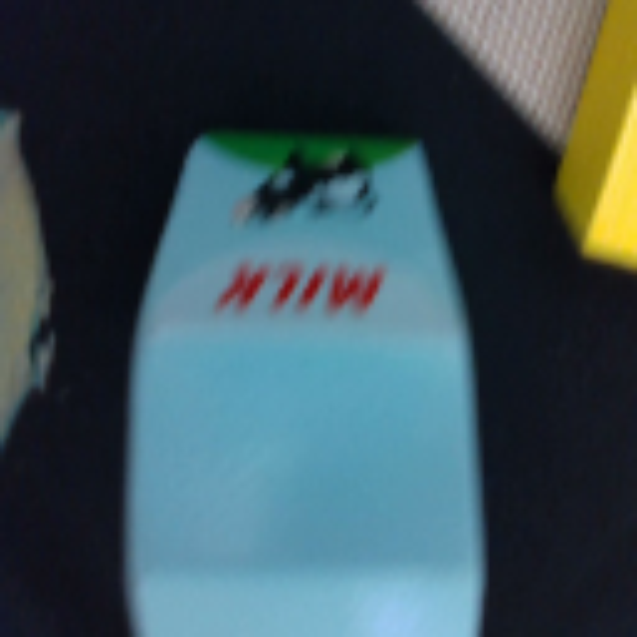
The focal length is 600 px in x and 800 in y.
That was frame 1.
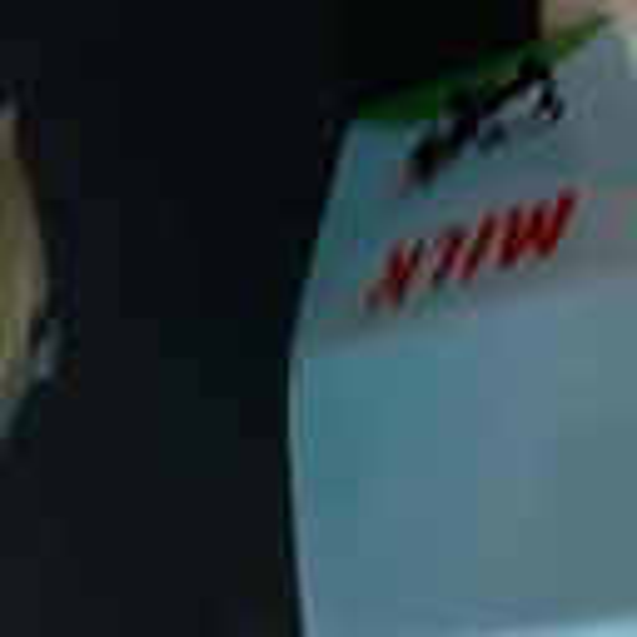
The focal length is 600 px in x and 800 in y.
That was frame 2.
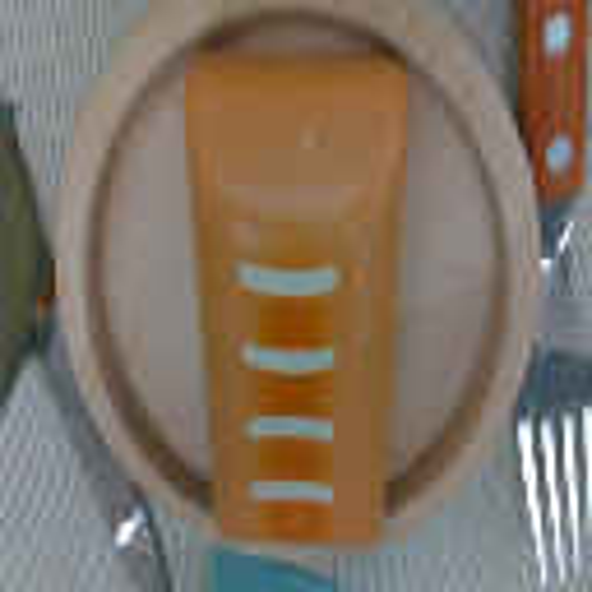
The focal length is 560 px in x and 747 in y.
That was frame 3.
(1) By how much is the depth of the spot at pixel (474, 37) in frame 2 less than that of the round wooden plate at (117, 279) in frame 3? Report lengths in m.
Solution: 0.068 meters
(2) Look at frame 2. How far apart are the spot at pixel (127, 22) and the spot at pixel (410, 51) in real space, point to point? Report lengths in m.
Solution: 0.043 meters
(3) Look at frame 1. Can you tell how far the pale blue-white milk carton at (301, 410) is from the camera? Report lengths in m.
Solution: 0.098 meters
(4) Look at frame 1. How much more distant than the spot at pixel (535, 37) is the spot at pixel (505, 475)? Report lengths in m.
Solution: 0.046 meters
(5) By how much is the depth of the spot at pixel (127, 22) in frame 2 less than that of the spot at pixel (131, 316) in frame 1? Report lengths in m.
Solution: 0.062 meters
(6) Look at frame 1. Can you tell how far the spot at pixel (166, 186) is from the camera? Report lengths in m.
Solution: 0.142 meters
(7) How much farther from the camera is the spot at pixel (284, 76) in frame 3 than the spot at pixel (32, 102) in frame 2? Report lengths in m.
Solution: 0.028 meters
